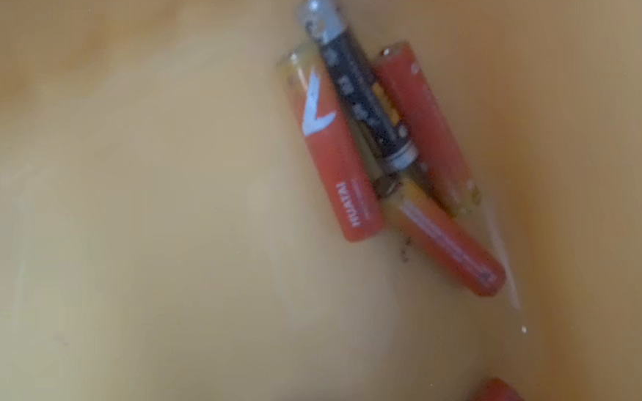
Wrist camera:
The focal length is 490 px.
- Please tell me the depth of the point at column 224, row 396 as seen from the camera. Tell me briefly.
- Around 4.3 inches.
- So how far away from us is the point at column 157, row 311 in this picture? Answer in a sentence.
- I'd estimate 4.0 inches.
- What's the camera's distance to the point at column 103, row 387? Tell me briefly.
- Roughly 3.8 inches from the viewpoint.
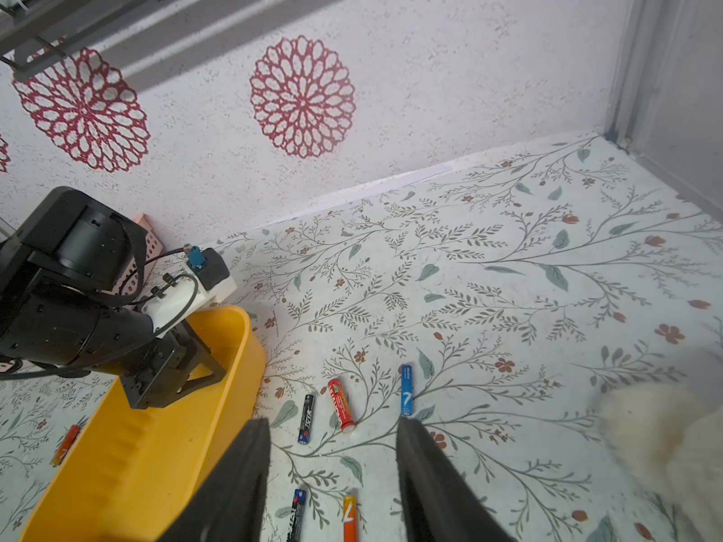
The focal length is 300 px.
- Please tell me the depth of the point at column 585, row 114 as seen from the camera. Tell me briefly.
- Around 19.9 inches.
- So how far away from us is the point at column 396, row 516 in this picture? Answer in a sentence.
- I'd estimate 9.4 inches.
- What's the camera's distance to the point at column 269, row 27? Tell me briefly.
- Roughly 16.3 inches from the viewpoint.
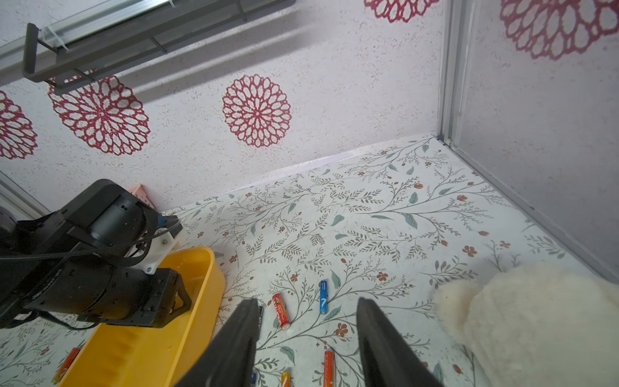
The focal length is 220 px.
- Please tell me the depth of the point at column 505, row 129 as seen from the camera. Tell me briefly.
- Around 16.0 inches.
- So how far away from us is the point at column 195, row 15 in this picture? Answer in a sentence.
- I'd estimate 12.9 inches.
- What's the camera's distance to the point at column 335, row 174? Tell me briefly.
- Roughly 21.3 inches from the viewpoint.
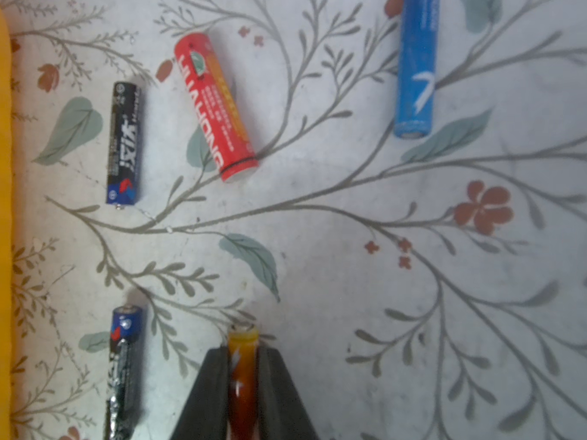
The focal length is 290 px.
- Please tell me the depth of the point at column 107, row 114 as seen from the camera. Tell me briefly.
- Around 4.0 inches.
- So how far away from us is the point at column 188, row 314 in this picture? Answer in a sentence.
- I'd estimate 4.0 inches.
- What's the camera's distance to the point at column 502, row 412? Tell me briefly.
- Roughly 4.0 inches from the viewpoint.
